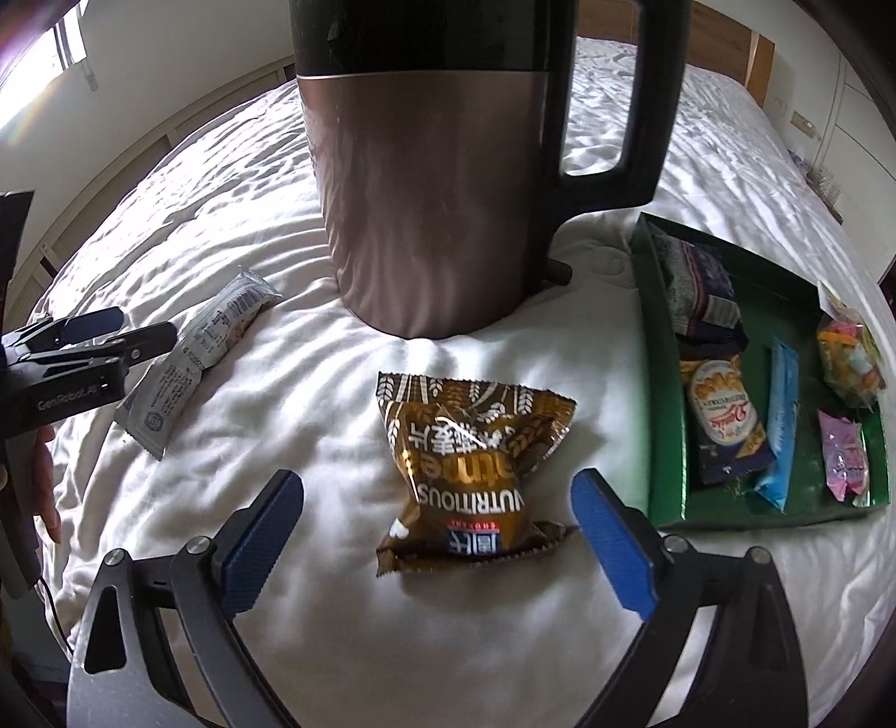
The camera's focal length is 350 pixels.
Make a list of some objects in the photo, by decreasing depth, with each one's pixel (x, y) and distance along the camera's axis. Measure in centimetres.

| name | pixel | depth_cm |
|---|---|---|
| white snack wrapper | [150, 413] | 17.0 |
| brown snack packet | [463, 450] | 13.6 |
| brown mug | [435, 129] | 11.2 |

